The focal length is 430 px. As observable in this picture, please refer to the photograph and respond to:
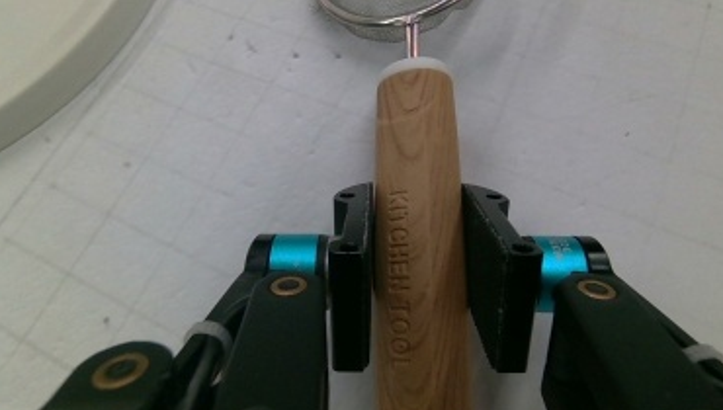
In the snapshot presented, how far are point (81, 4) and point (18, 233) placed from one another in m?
0.080

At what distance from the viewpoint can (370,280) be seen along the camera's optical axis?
8.0 cm

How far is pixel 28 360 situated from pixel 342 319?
0.099 meters

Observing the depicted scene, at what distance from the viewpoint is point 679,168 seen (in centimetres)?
11.6

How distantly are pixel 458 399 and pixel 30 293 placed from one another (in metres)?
0.122

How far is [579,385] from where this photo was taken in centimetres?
6.0

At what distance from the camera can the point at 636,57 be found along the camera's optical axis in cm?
12.9

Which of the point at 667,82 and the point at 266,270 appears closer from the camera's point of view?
the point at 266,270

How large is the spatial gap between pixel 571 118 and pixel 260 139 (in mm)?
95

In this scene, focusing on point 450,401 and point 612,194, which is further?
point 612,194

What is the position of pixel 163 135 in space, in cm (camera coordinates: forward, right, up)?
(13.8, -6.4, 2.2)

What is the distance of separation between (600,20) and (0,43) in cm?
20.0

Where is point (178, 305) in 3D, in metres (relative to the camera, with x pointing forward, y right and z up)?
(0.118, -0.050, -0.028)

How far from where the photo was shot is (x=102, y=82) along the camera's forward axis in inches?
5.84

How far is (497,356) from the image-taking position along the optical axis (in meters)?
0.073

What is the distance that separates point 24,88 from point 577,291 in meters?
0.166

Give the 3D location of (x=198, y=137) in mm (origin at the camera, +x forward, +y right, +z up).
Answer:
(136, -52, 21)

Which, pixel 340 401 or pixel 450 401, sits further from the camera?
pixel 340 401

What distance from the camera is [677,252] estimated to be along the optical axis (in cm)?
10.8

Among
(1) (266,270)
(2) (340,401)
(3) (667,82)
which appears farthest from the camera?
(3) (667,82)

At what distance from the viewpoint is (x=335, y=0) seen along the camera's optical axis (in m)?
0.146

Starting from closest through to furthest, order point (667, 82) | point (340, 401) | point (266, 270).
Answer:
1. point (266, 270)
2. point (340, 401)
3. point (667, 82)

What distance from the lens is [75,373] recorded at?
53 millimetres
